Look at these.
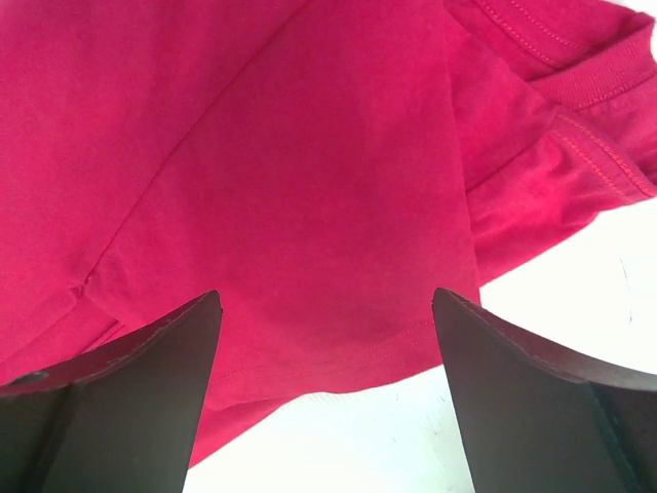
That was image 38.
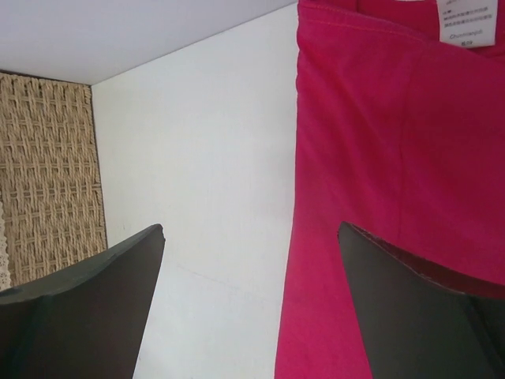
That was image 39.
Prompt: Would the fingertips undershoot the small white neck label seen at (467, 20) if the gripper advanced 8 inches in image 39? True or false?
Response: false

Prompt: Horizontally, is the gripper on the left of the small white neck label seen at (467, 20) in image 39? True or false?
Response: true

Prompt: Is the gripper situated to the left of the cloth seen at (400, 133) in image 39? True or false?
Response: true

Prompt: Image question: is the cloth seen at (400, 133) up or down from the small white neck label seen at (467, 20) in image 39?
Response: down

